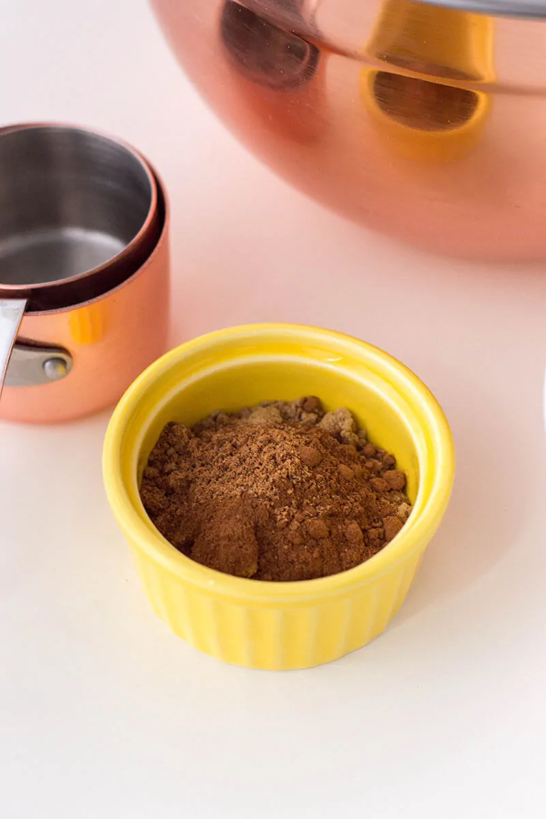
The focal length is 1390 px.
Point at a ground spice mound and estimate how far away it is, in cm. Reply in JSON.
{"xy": [276, 492], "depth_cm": 28.5}
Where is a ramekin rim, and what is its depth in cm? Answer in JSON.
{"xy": [276, 588], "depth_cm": 25.9}
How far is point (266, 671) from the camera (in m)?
0.288
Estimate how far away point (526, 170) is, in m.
0.294
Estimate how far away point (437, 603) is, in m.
0.297
